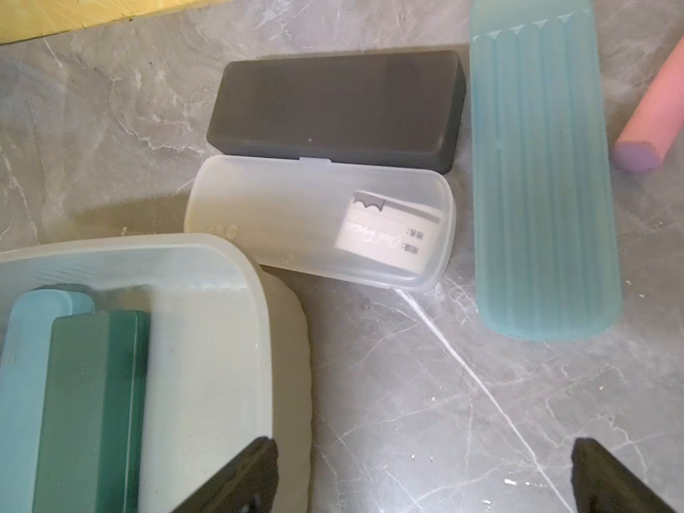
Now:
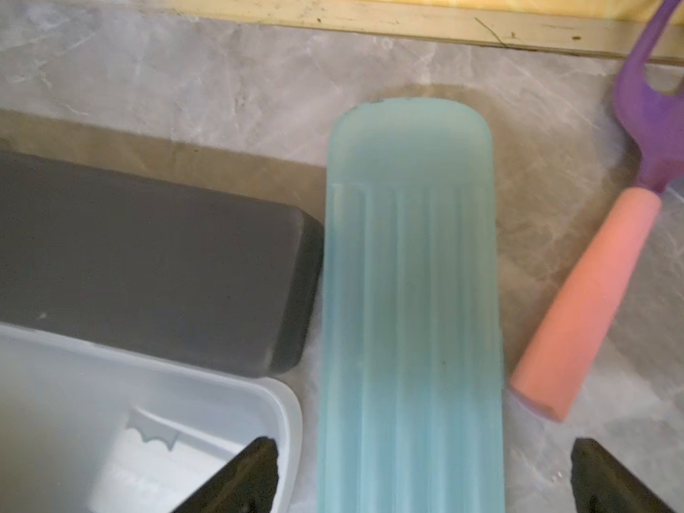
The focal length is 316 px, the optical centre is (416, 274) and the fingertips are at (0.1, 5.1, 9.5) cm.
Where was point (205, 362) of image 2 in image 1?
[397, 158]
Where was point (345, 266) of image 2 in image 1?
[485, 89]
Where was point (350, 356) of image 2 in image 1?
[492, 142]
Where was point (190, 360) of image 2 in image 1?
[387, 160]
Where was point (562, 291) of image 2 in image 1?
[655, 82]
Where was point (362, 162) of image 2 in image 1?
[492, 16]
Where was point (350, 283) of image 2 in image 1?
[488, 100]
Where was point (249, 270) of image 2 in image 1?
[424, 95]
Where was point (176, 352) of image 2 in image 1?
[379, 153]
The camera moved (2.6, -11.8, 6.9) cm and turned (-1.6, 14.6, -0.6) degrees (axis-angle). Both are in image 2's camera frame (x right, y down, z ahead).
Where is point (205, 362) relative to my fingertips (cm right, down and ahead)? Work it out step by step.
Match in image 1: (397, 158)
Lens distortion: small, but non-square pixels can throw off triangulation
Estimated depth ~ 13.2 cm
Right of the camera ~ -8.9 cm
Down from the camera ~ 3.4 cm
Offset = (right, down, depth) - fingertips = (-8.9, 3.4, 13.2) - (0.1, 5.1, 9.5) = (-9.0, -1.7, 3.7) cm
If I closed now, would that point be between the fingertips? no
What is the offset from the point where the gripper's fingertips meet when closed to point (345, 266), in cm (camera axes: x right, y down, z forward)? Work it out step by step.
Match in image 1: (485, 89)
Lens distortion: small, but non-square pixels can throw off triangulation
Estimated depth ~ 14.9 cm
Right of the camera = (x - centre x) * depth / focal length = (345 - 416) * 14.9 / 316 = -3.3 cm
Down from the camera = (y - centre y) * depth / focal length = (266 - 274) * 14.9 / 316 = -0.4 cm
Offset = (right, down, depth) - fingertips = (-3.3, -0.4, 14.9) - (0.1, 5.1, 9.5) = (-3.4, -5.5, 5.4) cm
If I closed now, would that point be between the fingertips? no
